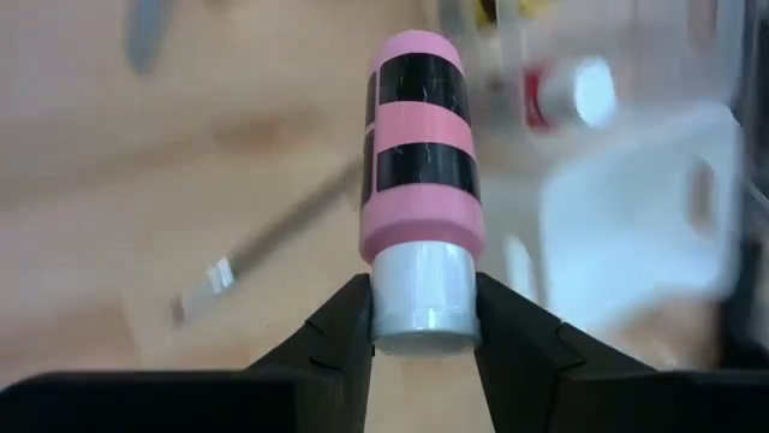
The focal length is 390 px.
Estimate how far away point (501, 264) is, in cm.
24.3
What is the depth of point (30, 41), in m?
0.160
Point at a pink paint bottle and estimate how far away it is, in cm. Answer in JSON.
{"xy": [423, 232], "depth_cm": 9.2}
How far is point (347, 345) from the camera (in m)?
0.066
